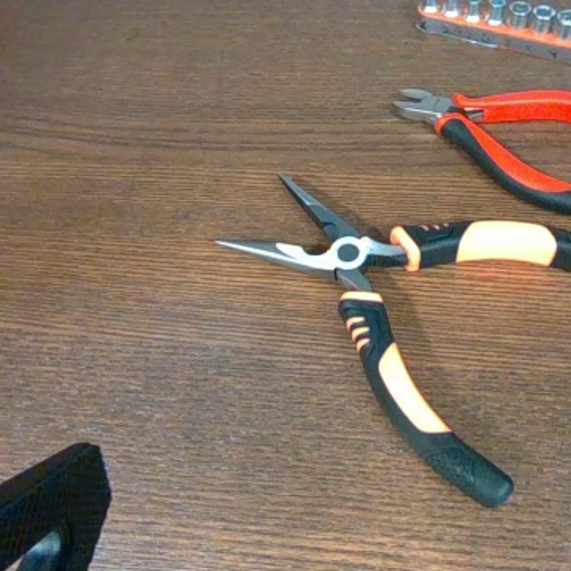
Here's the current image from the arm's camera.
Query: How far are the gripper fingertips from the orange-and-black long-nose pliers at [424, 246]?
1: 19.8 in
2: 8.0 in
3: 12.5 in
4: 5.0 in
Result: 4
